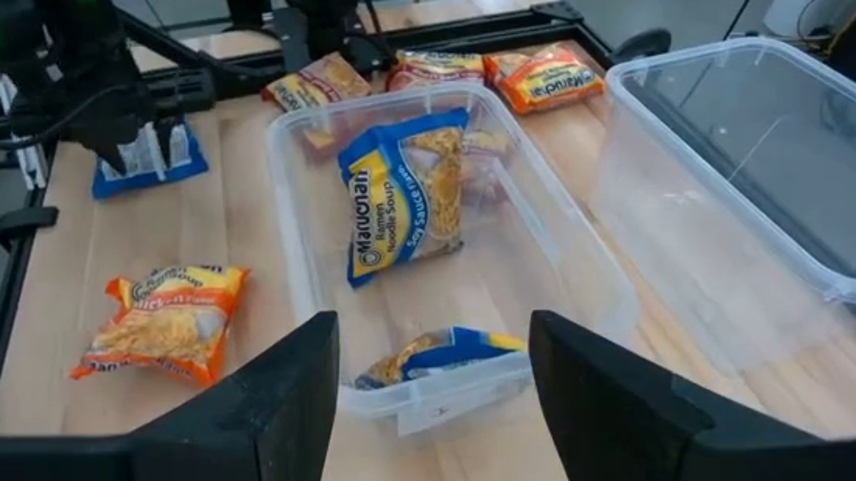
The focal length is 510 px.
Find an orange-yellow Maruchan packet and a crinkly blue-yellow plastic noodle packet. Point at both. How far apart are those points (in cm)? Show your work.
Orange-yellow Maruchan packet: pixel (164, 332), depth ≈ 39.4 cm
Crinkly blue-yellow plastic noodle packet: pixel (402, 161), depth ≈ 42.7 cm
Offset in the image plane ≈ 23.2 cm
Depth offset = 42.7 - 39.4 = 3.3 cm
Distance = √(offset in the image plane² + depth offset²) = √(23.2² + 3.3²) = 23.4 cm
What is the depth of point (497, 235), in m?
0.513
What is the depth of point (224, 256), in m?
0.504
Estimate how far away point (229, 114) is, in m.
0.657
